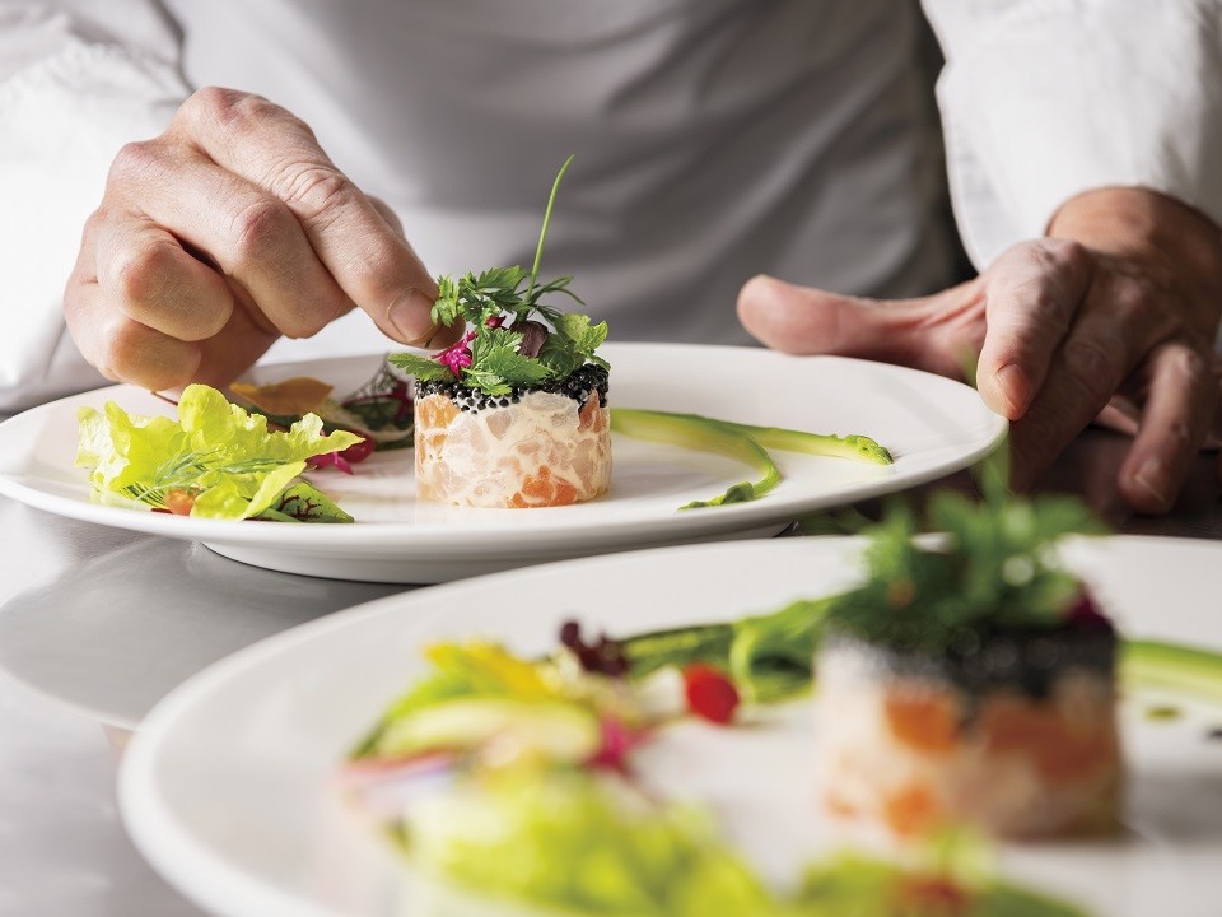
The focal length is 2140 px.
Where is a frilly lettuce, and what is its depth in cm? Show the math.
Position in the image: (206, 459)
Edges: (79, 446), (359, 441)
Size in pixels = √((359 − 79)² + (446 − 441)²) = 280 px
True size ≈ 8.3 cm
Distance = focal length × true size / size in pixels = 2140 × 8.3 / 280 = 63.4 cm
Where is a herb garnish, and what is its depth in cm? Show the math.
Position in the image: (964, 573)
Edges: (829, 614), (1101, 530)
Size in pixels = √((1101 − 829)² + (614 − 530)²) = 285 px
True size ≈ 5.6 cm
Distance = focal length × true size / size in pixels = 2140 × 5.6 / 285 = 42.0 cm
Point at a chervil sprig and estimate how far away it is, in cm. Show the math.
Position in the image: (508, 327)
Edges: (411, 373), (574, 294)
Size in pixels = √((574 − 411)² + (373 − 294)²) = 181 px
True size ≈ 5.5 cm
Distance = focal length × true size / size in pixels = 2140 × 5.5 / 181 = 65.0 cm
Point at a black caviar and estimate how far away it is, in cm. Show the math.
Position in the image: (994, 657)
Edges: (826, 647), (1114, 657)
Size in pixels = √((1114 − 826)² + (657 − 647)²) = 288 px
True size ≈ 5.6 cm
Distance = focal length × true size / size in pixels = 2140 × 5.6 / 288 = 41.6 cm
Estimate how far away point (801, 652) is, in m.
0.465
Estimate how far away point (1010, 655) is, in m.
0.414
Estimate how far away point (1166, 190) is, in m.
0.879
